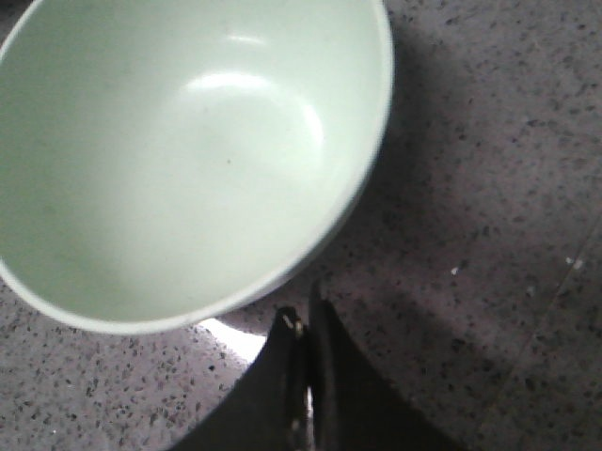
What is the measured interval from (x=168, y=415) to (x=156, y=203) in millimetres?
77

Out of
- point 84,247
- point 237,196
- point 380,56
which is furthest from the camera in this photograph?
point 237,196

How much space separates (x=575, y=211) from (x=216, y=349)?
128 mm

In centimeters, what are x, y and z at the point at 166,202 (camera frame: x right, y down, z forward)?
(-5.1, -0.5, 18.0)

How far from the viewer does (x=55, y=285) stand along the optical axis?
5.10 inches

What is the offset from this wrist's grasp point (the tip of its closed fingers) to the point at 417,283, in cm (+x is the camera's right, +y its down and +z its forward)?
(3.7, -0.9, 3.8)

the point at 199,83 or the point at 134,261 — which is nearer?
the point at 134,261

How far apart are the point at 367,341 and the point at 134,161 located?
0.366ft

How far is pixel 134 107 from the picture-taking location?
0.183 m

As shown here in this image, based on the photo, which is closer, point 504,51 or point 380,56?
point 380,56

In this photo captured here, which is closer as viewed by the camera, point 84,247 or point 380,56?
point 380,56

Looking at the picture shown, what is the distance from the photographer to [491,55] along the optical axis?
0.559 feet

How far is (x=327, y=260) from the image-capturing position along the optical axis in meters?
0.165

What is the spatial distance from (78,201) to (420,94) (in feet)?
0.427

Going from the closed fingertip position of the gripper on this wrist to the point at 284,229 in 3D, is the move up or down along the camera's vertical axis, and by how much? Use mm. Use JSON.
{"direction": "up", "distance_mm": 27}

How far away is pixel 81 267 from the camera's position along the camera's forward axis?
146 millimetres

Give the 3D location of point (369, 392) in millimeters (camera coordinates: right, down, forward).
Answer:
(12, 29, 75)

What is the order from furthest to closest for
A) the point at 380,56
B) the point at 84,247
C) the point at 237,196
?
the point at 237,196 → the point at 84,247 → the point at 380,56

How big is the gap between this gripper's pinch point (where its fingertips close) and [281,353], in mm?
29

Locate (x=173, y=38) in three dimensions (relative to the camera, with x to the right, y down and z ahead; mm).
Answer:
(-46, -66, 174)

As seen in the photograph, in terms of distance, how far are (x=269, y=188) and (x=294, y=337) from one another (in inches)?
3.42

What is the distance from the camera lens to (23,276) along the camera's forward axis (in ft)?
0.417

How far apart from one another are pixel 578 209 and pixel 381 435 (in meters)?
0.120

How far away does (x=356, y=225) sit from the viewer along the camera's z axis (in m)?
0.166

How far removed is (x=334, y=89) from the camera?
0.522 ft

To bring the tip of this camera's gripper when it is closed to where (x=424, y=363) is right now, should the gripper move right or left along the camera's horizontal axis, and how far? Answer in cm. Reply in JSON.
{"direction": "right", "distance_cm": 3.7}

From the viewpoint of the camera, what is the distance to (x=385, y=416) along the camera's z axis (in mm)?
68
